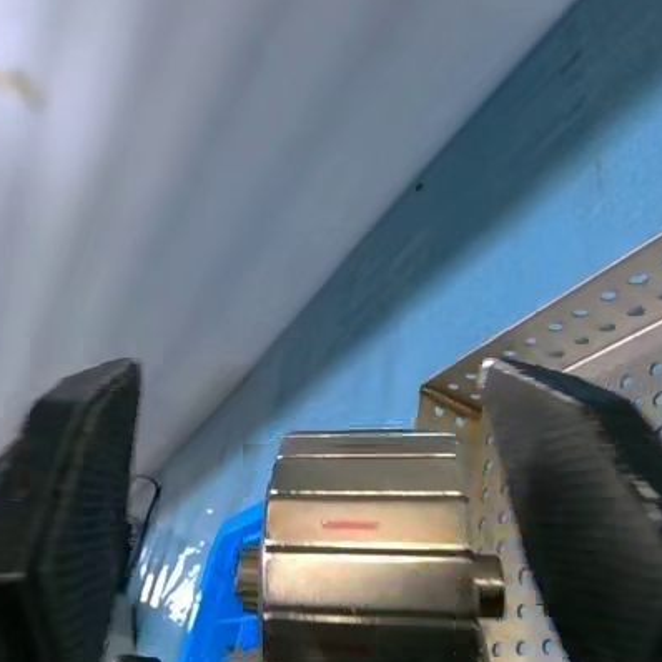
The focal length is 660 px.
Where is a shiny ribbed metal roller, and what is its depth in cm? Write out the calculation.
Position in the image: (366, 584)
Edges: (237, 570), (499, 570)
Span in the image = 499 - 237 = 262 px
True span: about 3.7 cm
Depth = focal length * true span / span in the image = 660 * 3.7 / 262 = 9.3 cm
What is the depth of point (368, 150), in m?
0.619
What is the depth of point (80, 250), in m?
0.824
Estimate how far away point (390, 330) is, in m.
0.544
